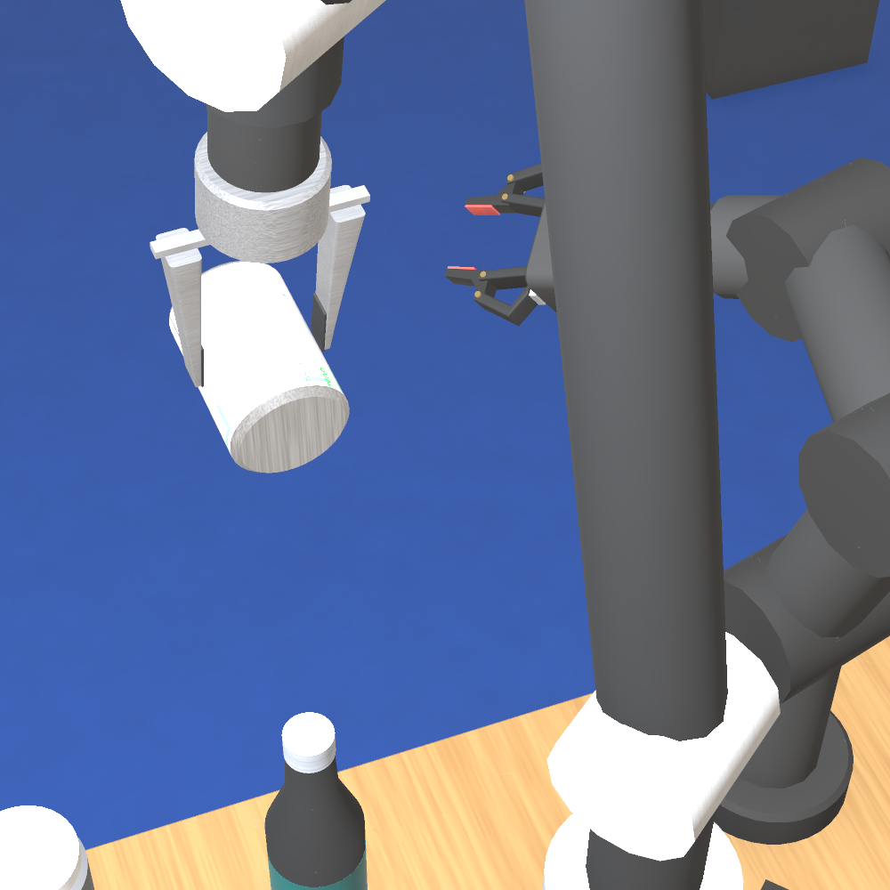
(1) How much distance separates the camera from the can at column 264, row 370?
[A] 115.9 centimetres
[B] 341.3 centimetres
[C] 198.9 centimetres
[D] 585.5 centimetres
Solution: A
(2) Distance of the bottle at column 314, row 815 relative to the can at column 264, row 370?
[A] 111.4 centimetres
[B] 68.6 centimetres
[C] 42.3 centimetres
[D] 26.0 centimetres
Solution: D
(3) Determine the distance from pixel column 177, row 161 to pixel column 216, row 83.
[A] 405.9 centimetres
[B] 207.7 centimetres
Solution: B
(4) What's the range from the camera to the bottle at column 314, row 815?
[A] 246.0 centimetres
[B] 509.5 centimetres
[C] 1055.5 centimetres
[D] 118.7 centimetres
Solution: D
